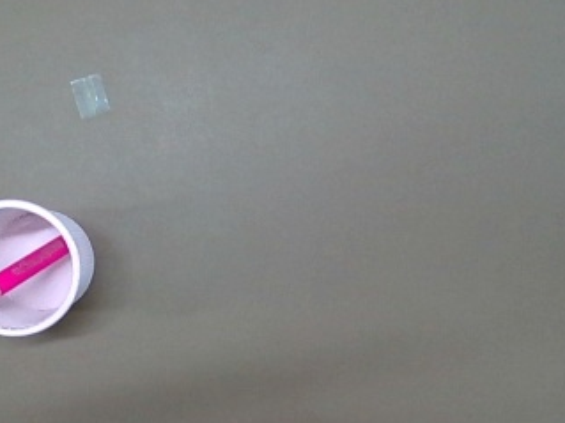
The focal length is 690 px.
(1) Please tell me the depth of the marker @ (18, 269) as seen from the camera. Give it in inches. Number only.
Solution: 18.1
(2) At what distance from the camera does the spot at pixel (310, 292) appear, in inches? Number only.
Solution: 21.8
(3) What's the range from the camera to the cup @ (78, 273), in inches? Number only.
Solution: 17.6
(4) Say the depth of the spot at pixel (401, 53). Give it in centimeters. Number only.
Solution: 56.5
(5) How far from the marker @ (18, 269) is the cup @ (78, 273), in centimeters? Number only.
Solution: 4.9
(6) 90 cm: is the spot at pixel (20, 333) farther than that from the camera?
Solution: No
